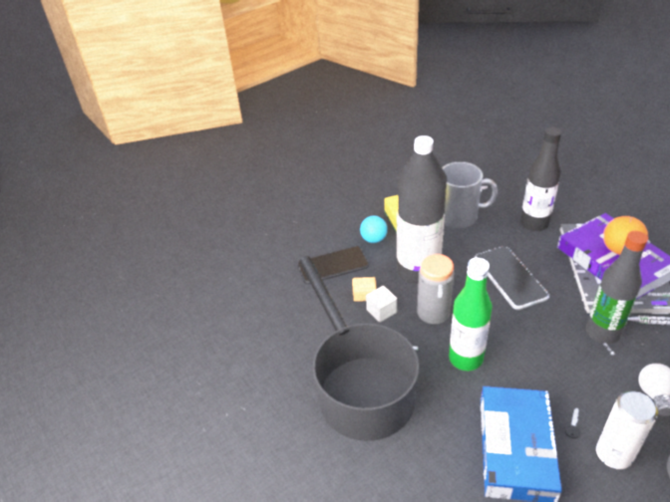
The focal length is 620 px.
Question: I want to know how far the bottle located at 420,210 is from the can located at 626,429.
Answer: They're about 47.8 cm apart.

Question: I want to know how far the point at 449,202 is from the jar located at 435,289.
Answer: They're about 29.1 cm apart.

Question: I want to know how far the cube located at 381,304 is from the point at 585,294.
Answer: They're about 38.9 cm apart.

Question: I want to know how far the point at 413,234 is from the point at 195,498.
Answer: They're about 58.7 cm apart.

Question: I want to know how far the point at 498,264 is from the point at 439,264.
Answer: They're about 21.9 cm apart.

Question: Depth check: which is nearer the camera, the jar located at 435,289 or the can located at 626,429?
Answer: The can is nearer.

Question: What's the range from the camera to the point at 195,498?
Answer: 95.3 cm from the camera.

